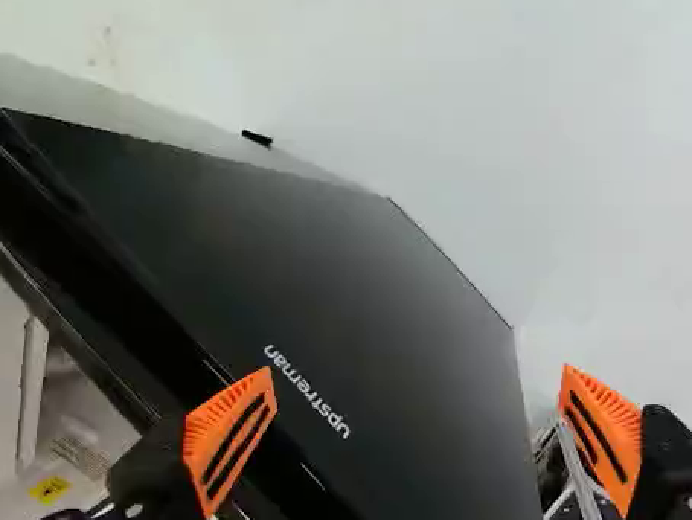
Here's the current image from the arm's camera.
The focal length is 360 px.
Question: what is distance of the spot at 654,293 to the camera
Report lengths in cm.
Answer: 71.4

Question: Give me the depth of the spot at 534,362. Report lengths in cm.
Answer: 82.9

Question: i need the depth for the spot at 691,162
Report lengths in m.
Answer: 0.677

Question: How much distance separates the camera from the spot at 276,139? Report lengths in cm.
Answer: 106.4

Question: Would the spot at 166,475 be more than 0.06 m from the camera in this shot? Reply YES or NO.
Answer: YES.

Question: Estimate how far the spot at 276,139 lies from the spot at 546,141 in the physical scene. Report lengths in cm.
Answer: 69.1

